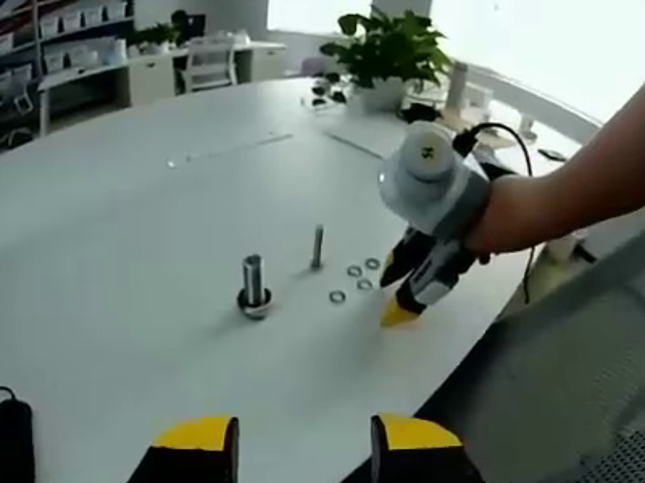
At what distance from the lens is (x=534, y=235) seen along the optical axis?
0.228 metres

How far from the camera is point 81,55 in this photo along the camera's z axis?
3605 mm

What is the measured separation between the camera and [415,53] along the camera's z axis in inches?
35.53

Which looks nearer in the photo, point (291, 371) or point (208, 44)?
point (291, 371)

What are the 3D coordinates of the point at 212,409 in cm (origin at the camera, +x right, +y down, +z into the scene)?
(-9.2, 14.3, 25.2)

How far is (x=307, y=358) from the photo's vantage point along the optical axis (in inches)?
12.11

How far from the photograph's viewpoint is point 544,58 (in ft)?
5.793

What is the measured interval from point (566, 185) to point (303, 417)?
0.281m

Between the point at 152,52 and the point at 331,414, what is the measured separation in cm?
377.0

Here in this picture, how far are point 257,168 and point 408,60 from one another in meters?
0.644

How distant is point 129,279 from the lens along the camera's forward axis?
361 millimetres

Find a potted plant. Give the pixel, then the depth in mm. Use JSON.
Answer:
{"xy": [384, 53], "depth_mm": 919}

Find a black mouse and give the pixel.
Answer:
[7, 454]

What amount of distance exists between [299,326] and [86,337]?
0.759ft

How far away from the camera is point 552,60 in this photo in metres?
1.721

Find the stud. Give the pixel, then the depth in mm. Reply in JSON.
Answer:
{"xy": [255, 287], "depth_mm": 323}

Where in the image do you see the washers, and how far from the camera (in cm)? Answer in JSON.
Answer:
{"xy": [363, 284], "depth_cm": 39.8}

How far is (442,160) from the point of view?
0.214 m

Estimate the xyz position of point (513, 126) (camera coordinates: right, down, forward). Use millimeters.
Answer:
(830, -507, 1245)

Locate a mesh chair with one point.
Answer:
(602, 408)

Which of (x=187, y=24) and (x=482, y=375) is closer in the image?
(x=482, y=375)

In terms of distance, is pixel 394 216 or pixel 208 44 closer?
pixel 394 216
